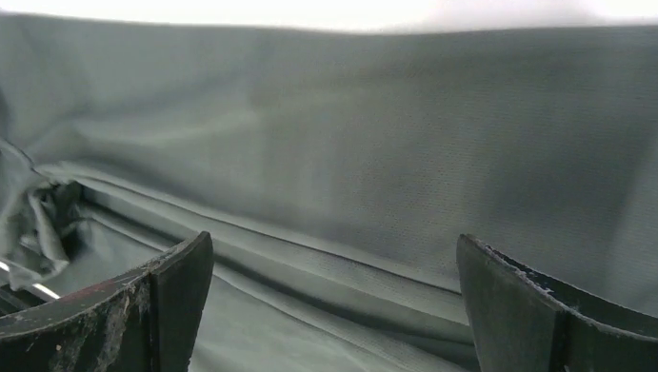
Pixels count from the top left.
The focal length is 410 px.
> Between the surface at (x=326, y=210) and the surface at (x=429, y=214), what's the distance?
About 5.0 centimetres.
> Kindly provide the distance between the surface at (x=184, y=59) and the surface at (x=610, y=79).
About 19.1 centimetres.
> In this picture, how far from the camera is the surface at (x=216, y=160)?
About 22.2 centimetres.
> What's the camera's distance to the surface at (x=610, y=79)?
About 12.4 centimetres.
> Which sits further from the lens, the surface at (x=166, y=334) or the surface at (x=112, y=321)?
The surface at (x=166, y=334).
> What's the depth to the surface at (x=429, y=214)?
About 16.5 centimetres.
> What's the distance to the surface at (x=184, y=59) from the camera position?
About 21.7 centimetres.
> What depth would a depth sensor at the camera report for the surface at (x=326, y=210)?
About 19.2 centimetres.
